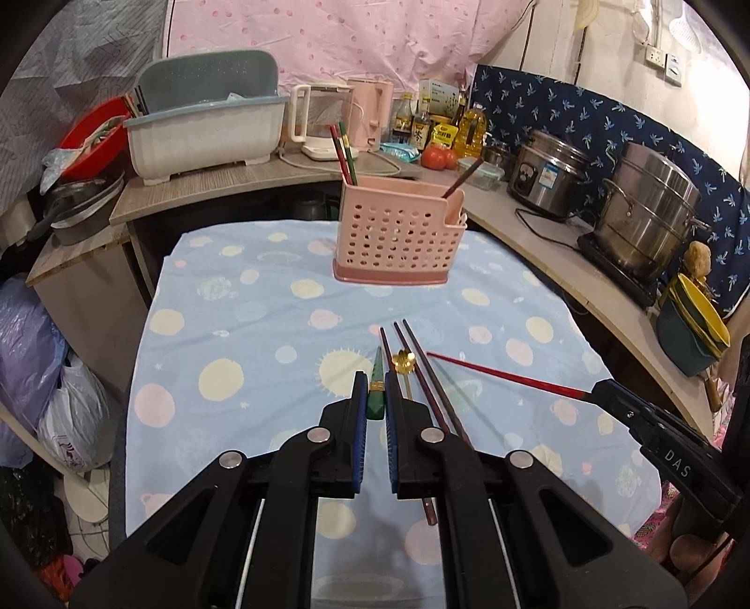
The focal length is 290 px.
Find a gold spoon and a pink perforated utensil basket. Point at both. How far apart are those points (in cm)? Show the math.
Gold spoon: pixel (404, 363), depth: about 31.5 cm
Pink perforated utensil basket: pixel (399, 233), depth: about 38.2 cm
Offset across the image: about 16.1 cm
Depth offset = 38.2 - 31.5 = 6.7 cm
Total distance = sqrt(offset across the image^2 + depth offset^2) = sqrt(16.1^2 + 6.7^2) = 17.4 cm
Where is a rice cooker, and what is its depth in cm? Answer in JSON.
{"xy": [549, 173], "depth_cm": 69.1}
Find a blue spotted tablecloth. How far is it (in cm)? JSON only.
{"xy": [263, 356], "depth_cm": 29.7}
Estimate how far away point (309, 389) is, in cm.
27.9
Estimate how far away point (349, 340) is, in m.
0.34
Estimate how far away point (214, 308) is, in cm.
33.3
